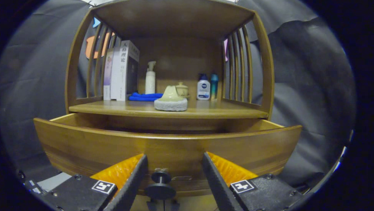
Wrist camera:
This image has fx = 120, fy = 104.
Of the pair pixel (x=227, y=60) and the drawer @ (x=88, y=146), the one farther out is pixel (x=227, y=60).
For pixel (x=221, y=115) versus the blue cloth @ (x=144, y=97), the deeper object is the blue cloth @ (x=144, y=97).
The image puts the cabinet @ (x=172, y=63) at a depth of 57.3cm.
The distance between the camera and the small lidded jar @ (x=182, y=89) comes out to 51.5cm.
In camera coordinates, pixel (x=251, y=114) has a depth of 27.0cm.
The image puts the slim teal bottle @ (x=214, y=86) at a depth of 59.6cm.
Weighing the white pump bottle @ (x=150, y=79) against the tool stand upright books @ (x=120, y=70) for camera distance, the nearer is the tool stand upright books.
